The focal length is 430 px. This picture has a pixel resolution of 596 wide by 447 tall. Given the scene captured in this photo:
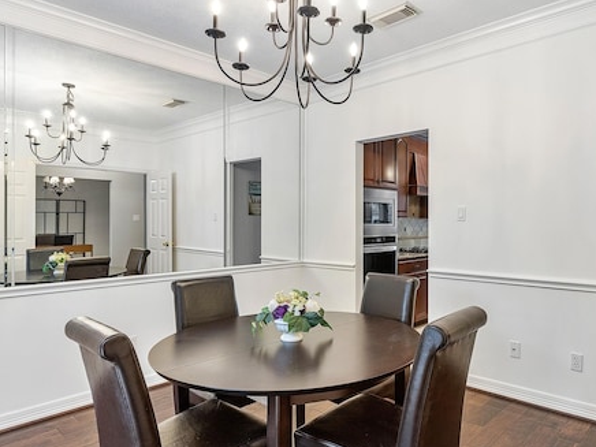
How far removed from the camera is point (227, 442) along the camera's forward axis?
64.2 inches

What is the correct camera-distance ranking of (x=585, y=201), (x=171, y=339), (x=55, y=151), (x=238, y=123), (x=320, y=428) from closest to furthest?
(x=320, y=428) < (x=171, y=339) < (x=585, y=201) < (x=55, y=151) < (x=238, y=123)

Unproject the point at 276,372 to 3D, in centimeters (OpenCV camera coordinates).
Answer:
(-7, 55, 161)

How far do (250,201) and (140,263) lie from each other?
1237mm

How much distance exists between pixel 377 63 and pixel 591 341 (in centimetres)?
268

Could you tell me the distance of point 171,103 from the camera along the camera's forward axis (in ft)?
12.2

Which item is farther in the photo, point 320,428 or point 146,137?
point 146,137

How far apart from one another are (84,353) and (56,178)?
1.94 metres

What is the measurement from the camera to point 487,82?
9.84 feet

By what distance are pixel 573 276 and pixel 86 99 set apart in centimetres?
352

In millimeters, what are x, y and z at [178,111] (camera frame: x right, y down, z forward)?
(-988, -945, 3767)

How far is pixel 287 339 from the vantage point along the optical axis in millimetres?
1999

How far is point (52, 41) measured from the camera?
3.03 m

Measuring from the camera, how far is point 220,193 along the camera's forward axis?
13.3 feet

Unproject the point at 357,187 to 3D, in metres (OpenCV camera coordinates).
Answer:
(0.58, -0.34, 4.06)

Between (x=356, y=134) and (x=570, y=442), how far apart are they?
287 cm

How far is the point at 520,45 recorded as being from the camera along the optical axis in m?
2.82

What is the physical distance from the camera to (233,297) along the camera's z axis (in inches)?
106

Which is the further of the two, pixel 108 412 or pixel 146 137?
pixel 146 137

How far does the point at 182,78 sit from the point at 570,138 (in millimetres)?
2984

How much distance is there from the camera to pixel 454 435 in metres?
1.55

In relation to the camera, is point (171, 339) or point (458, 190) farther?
point (458, 190)

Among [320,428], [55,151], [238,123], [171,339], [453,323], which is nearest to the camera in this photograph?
[453,323]
